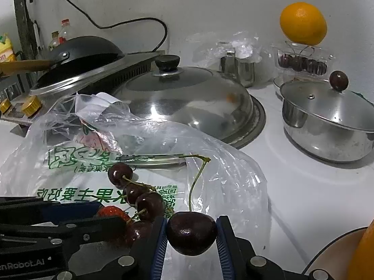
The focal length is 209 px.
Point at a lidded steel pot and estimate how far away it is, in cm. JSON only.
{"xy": [333, 122], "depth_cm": 19.0}
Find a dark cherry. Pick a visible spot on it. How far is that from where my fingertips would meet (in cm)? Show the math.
Where the fingertips would meet: pixel (192, 225), depth ≈ 12.9 cm
Dark cherry: pixel (191, 233), depth ≈ 10.7 cm
Forward = object depth - fingertip depth = 10.7 - 12.9 = -2.2 cm
Right of the fingertips ≈ -0.1 cm
Down from the fingertips ≈ -0.1 cm
Straight-line distance = sqrt(forward^2 + right^2 + down^2) = sqrt((-2.2)^2 + (-0.1)^2 + (-0.1)^2) = 2.2 cm
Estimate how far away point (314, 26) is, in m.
0.259
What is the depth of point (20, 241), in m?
0.081
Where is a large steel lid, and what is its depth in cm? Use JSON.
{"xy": [184, 105], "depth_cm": 27.8}
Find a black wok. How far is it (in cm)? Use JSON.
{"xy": [75, 54], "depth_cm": 43.6}
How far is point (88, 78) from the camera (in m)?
0.361
